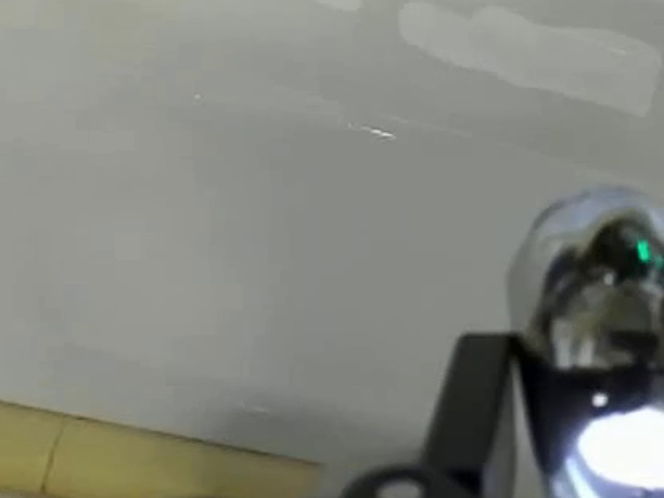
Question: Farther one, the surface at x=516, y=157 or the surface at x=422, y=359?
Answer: surface at x=516, y=157

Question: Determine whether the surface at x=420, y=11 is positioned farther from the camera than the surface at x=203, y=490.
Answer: yep

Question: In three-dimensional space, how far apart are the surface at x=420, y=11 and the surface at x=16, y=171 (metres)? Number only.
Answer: 0.172

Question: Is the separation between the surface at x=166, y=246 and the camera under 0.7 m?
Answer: yep

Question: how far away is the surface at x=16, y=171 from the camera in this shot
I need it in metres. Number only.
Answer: 0.494

